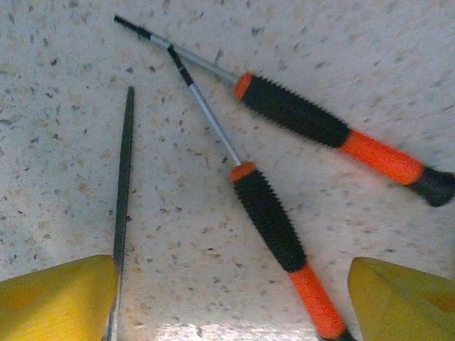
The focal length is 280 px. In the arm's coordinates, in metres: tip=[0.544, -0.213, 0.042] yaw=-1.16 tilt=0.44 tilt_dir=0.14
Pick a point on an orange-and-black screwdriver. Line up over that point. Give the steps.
Orange-and-black screwdriver: pixel (269, 99)
Where the gripper would land: (224, 249)
Gap right in the image ~ 0.017 m
Gap up in the image ~ 0.060 m
Image right, in the arm's axes = (cos(yaw), sin(yaw)) = (cos(-1.16), sin(-1.16)) = (0.399, -0.917)
Image up, in the arm's axes = (-sin(yaw), cos(yaw)) = (0.917, 0.399)
Move = gap right * image right + gap up * image up = 0.017 * (0.399, -0.917) + 0.060 * (0.917, 0.399) = (0.062, 0.008) m
Goal = tip + move = (0.544, -0.213) + (0.062, 0.008) = (0.606, -0.205) m
Distance to move = sqrt(0.062**2 + 0.008**2) = 0.063 m
Already lined up (within 0.02 m)? 0.063 >= 0.02, so no
